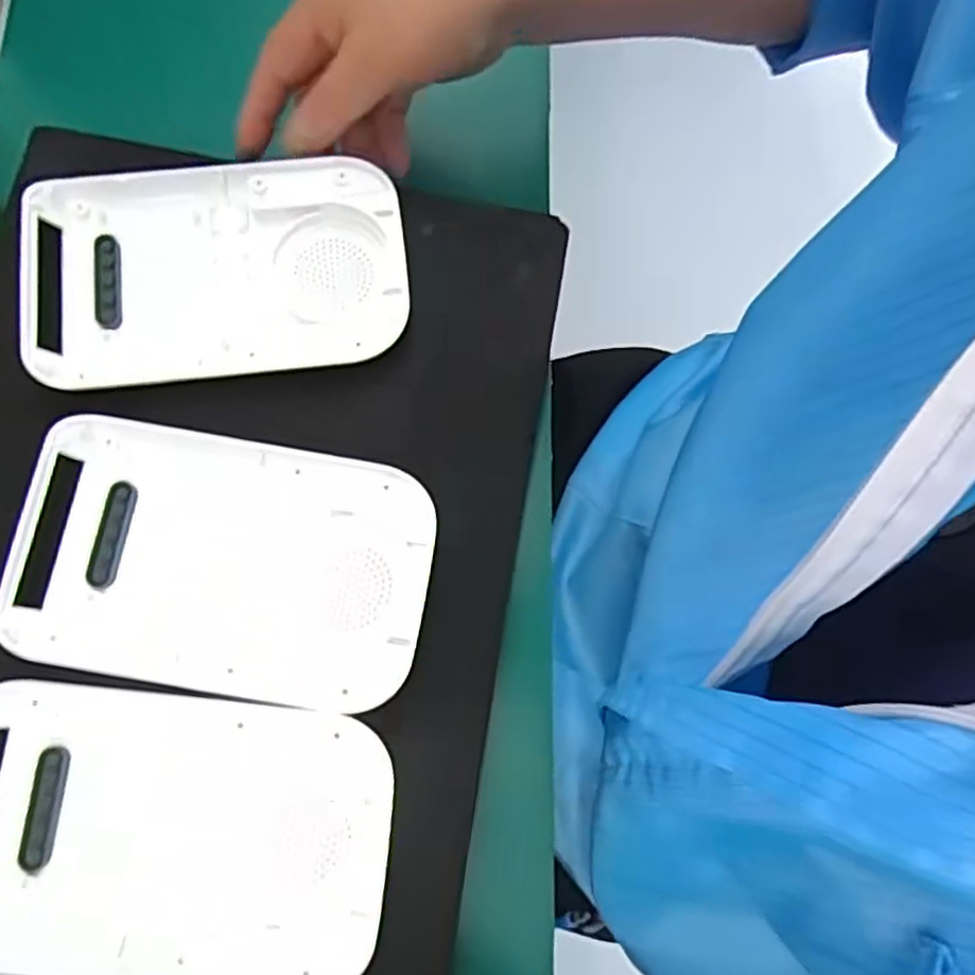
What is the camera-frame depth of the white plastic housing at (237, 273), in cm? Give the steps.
Opposite edges: (18, 288), (406, 256)
Physical span across the line of sight ≈ 16.7 cm
Span in the image = √((406 − 18)² + (288 − 256)²) = 389 px
Focal length ≈ 730 px
Depth = focal length × physical span / span in the image = 730 × 16.7 / 389 = 31.3 cm
